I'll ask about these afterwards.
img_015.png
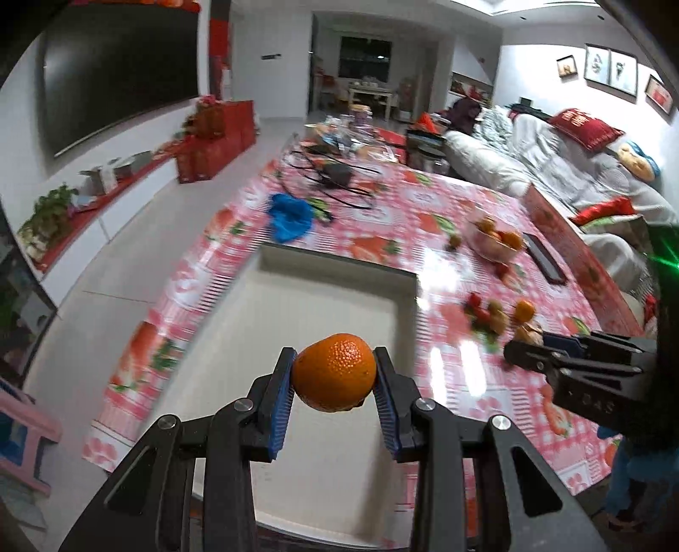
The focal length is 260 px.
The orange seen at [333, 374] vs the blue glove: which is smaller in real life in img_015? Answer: The orange.
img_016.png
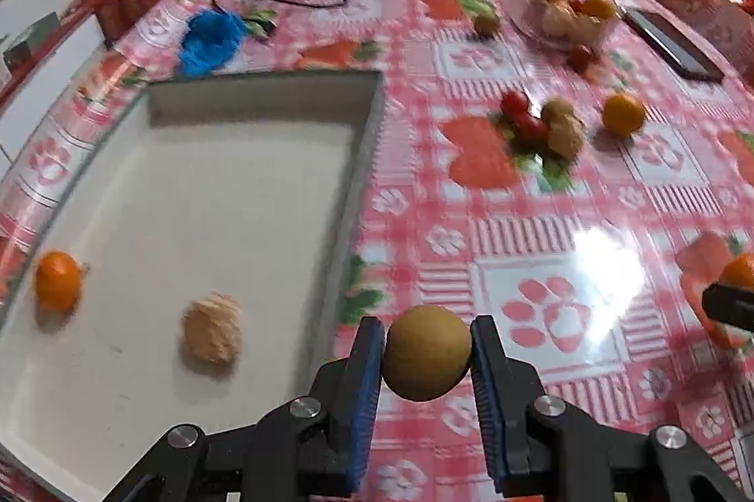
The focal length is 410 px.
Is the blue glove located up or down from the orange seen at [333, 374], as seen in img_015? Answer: Up.
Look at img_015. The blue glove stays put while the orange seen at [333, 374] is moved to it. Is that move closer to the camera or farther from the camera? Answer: Farther.
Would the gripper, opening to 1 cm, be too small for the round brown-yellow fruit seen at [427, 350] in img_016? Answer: Yes.
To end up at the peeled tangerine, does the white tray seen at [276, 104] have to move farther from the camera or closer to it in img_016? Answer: Closer.
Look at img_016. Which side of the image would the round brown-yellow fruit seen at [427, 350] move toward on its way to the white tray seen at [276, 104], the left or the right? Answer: Left.
